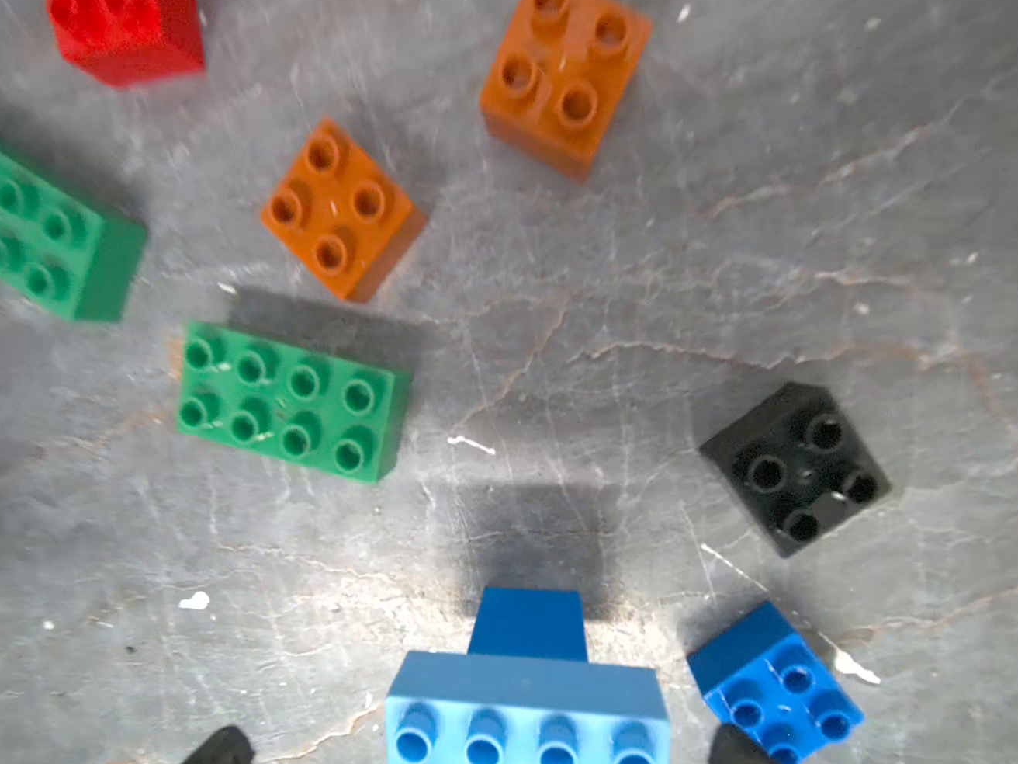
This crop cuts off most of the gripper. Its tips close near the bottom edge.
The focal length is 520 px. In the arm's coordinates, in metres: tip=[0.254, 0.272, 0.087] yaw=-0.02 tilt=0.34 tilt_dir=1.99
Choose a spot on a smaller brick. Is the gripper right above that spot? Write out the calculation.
Smaller brick: pixel (526, 626)
Going straight down, the gripper lands at: (517, 587)
Error right in the image ~ 0.004 m
Error up in the image ~ -0.005 m
Image right, in the arm's axes = (cos(yaw), sin(yaw)) = (cos(-0.02), sin(-0.02)) = (1.000, -0.020)
Image up, in the arm's axes = (-sin(yaw), cos(yaw)) = (0.020, 1.000)
Move = error right * image right + error up * image up = 0.004 * (1.000, -0.020) + (-0.005) * (0.020, 1.000) = (0.004, -0.005) m
Target = tip + move = (0.254, 0.272) + (0.004, -0.005) = (0.258, 0.267) m
Distance to move = sqrt(0.004**2 + (-0.005)**2) = 0.006 m
Lined up (within 0.02 m)? 0.006 < 0.02, so yes
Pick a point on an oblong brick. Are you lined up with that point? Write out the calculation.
Oblong brick: pixel (524, 762)
Going straight down, the gripper lands at: (517, 587)
Error right in the image ~ 0.006 m
Error up in the image ~ -0.020 m
Image right, in the arm's axes = (cos(yaw), sin(yaw)) = (cos(-0.02), sin(-0.02)) = (1.000, -0.020)
Image up, in the arm's axes = (-sin(yaw), cos(yaw)) = (0.020, 1.000)
Move = error right * image right + error up * image up = 0.006 * (1.000, -0.020) + (-0.020) * (0.020, 1.000) = (0.006, -0.020) m
Target = tip + move = (0.254, 0.272) + (0.006, -0.020) = (0.260, 0.252) m
Distance to move = sqrt(0.006**2 + (-0.020)**2) = 0.021 m
Lined up (within 0.02 m)? 0.021 >= 0.02, so no
